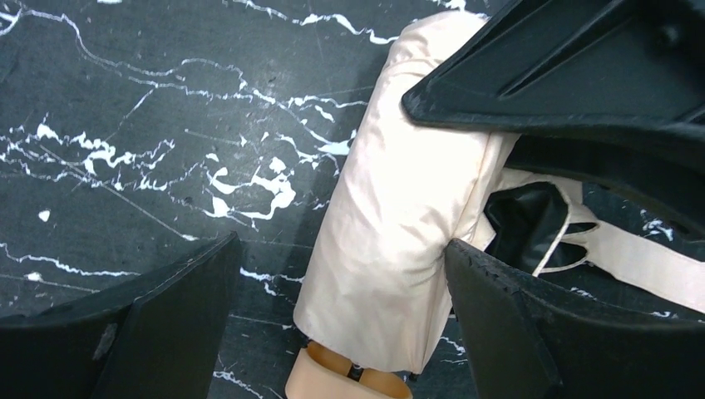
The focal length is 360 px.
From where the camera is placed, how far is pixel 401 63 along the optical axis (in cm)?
14.8

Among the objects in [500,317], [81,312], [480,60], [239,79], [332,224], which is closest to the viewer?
[81,312]

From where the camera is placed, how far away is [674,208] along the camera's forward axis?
141 millimetres

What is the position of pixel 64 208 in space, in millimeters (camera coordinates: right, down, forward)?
(-125, 2, 158)

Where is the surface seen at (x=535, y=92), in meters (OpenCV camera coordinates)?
(0.063, -0.036, 0.118)

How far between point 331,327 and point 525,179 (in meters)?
0.109

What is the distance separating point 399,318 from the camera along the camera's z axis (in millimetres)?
142

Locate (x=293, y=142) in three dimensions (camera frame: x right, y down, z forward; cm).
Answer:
(-2.6, -3.0, 17.9)

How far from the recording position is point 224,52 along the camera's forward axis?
174 mm

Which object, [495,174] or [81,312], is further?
[495,174]

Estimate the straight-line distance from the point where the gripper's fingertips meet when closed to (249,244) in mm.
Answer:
50

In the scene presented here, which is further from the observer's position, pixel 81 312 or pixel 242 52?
pixel 242 52

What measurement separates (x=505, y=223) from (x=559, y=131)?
60 mm

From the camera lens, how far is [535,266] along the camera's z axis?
151mm

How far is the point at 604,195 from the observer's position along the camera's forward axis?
0.706 feet

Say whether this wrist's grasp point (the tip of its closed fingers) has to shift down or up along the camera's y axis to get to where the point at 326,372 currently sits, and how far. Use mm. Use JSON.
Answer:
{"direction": "down", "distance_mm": 54}

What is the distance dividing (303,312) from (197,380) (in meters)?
0.050

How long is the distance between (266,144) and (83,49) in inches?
3.61

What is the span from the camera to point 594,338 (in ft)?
0.200

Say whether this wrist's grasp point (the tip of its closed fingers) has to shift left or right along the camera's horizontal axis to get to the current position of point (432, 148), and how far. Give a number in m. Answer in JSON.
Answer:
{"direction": "right", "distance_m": 0.035}

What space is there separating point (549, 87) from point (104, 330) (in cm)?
13.7

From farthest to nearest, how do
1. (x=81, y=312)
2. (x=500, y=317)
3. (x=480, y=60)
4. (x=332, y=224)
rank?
1. (x=332, y=224)
2. (x=480, y=60)
3. (x=500, y=317)
4. (x=81, y=312)

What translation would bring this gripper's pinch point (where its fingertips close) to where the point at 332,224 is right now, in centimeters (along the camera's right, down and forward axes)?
(-0.3, -0.9, -0.1)

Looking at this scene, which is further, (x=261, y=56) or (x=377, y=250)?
(x=261, y=56)

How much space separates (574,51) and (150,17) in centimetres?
17.9

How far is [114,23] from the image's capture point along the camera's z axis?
0.165 meters

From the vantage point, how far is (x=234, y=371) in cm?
17.0
